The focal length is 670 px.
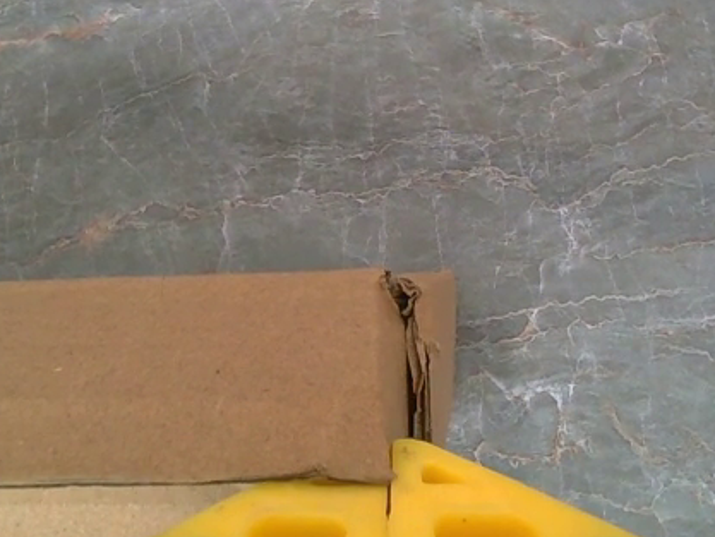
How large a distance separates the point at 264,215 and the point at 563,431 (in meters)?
0.153

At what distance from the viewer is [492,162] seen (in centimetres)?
28.2

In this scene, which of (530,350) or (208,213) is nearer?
(530,350)

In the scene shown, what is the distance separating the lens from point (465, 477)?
80mm

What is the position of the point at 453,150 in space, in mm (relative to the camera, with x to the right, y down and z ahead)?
(41, -51, 285)

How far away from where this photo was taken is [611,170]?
273 millimetres

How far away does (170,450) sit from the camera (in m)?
0.081

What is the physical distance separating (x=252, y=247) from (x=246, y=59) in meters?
0.088

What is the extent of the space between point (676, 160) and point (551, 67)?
0.066 meters

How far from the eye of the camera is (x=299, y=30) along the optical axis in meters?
0.303

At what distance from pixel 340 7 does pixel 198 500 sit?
0.870 feet

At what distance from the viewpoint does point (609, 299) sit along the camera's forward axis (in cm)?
26.7

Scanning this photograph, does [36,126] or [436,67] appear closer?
[436,67]

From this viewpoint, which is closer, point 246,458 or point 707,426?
point 246,458

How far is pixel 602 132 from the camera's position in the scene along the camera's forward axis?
27.5 centimetres

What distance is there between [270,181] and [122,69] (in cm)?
9.3

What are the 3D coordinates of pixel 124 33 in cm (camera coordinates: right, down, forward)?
(-11.1, -11.2, 31.8)

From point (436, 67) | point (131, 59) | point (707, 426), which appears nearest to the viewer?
point (707, 426)

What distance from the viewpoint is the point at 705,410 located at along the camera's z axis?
257 millimetres

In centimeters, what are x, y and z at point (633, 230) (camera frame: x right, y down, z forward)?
(11.3, -1.6, 26.9)

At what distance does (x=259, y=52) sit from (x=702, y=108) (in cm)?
19.6

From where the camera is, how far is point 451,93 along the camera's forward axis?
11.33 inches

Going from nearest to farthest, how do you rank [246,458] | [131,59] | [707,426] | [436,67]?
[246,458]
[707,426]
[436,67]
[131,59]
